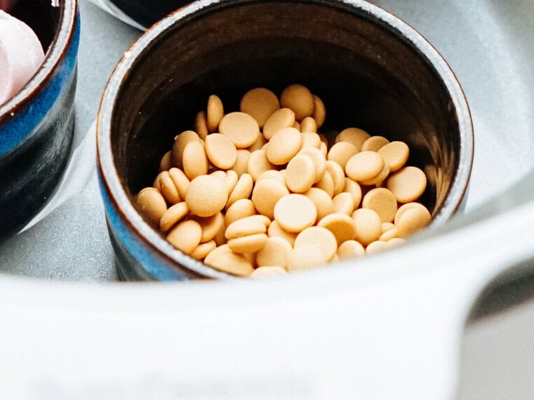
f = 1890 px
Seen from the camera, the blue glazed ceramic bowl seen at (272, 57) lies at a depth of 46.8 cm.
